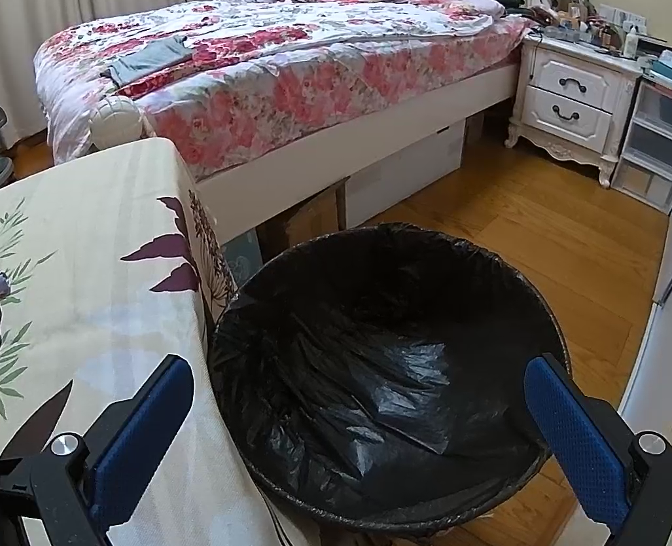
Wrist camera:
Q: Could you figure out which of the surface at [430, 135] and the surface at [512, 105] is farther away?
A: the surface at [512, 105]
Q: Could you figure out which of the surface at [164, 516] and the surface at [336, 172] is farther away?
A: the surface at [336, 172]
Q: Could you figure out which of the surface at [652, 43] and the surface at [483, 345] is farther away?
A: the surface at [652, 43]
